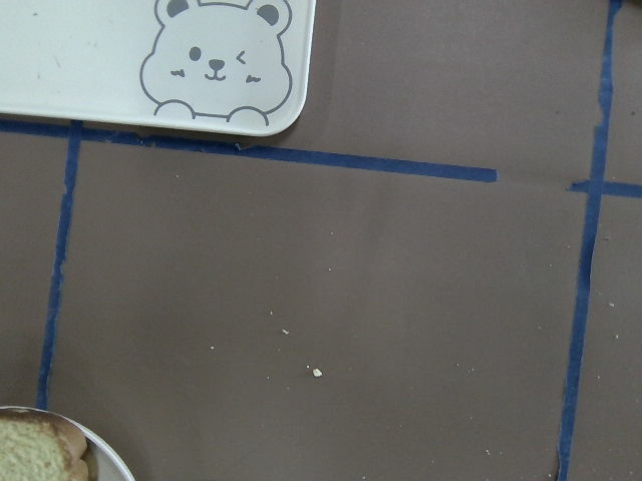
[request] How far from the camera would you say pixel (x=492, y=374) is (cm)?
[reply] 34.7 cm
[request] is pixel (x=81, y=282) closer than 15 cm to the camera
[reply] No
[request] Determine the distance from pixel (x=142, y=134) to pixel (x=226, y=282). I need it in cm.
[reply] 13.2 cm
